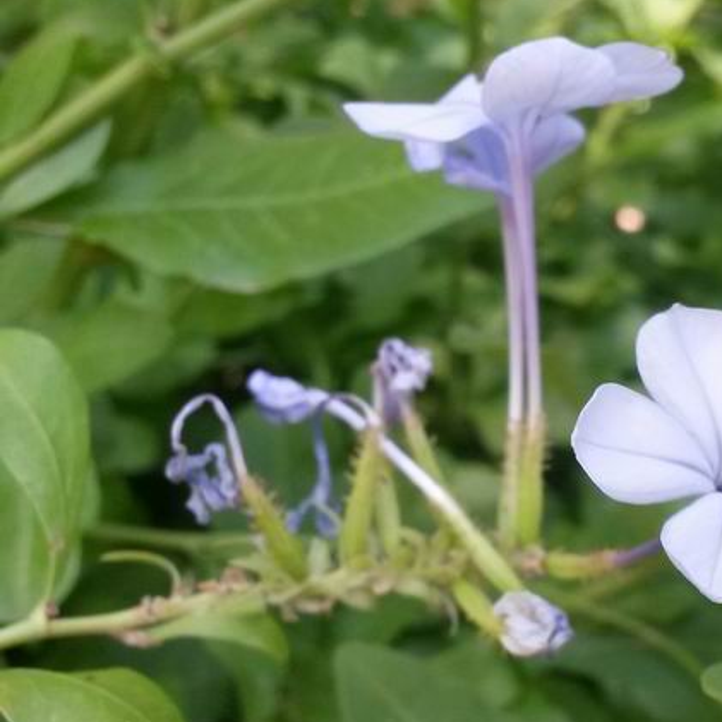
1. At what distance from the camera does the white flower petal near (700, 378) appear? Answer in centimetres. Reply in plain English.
The camera is separated from the white flower petal near (700, 378) by 17.2 cm.
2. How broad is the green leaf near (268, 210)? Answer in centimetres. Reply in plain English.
The real-world width of the green leaf near (268, 210) is close to 1.6 cm.
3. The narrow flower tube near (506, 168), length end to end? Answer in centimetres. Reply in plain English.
From one end to the other, the narrow flower tube near (506, 168) is roughly 4.4 cm.
